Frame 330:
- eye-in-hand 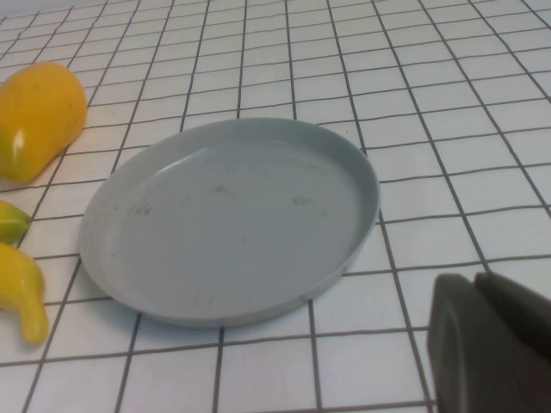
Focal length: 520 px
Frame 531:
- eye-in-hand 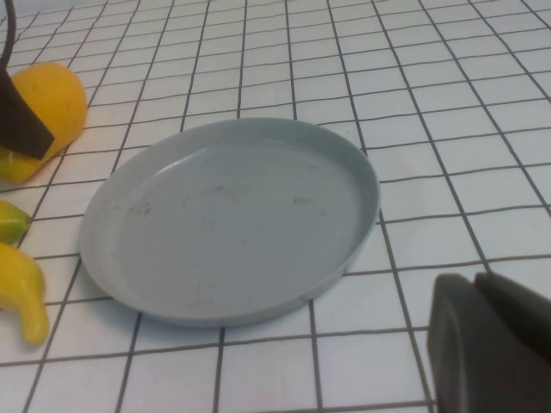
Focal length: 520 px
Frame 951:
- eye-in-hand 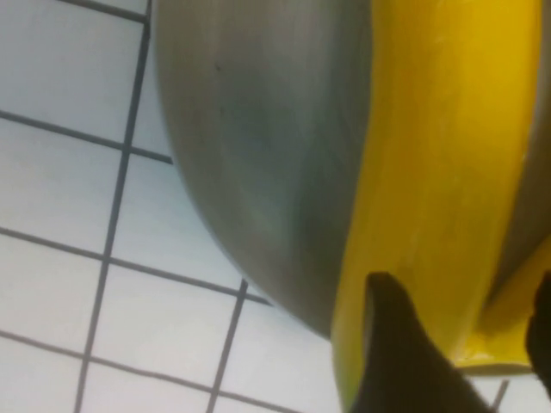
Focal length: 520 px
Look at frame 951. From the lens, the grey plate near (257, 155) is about 172 millimeters away.
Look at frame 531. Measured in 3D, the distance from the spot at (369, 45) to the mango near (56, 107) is 323 millimeters.
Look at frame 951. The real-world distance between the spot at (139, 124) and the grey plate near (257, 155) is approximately 42 millimeters.
